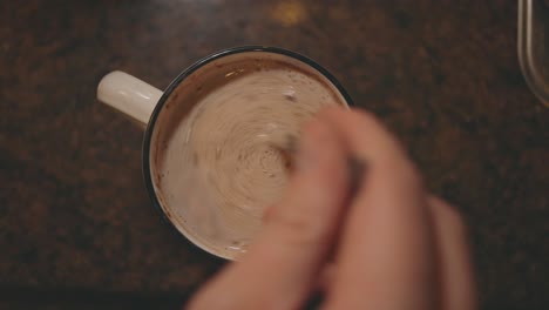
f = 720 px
What's the actual width across the mug handle at (128, 95) (cm)? Digits only. 1.5
Jaw opening for the mug rim at (177, 83) (cm)? Digits only. 7.7
Along whichever side is longest, how long is the hot chocolate drink at (232, 143) (cm)? Digits only. 8.4
What's the depth of the mug rim at (177, 83) in this frame (cm)? Digits only. 28.6
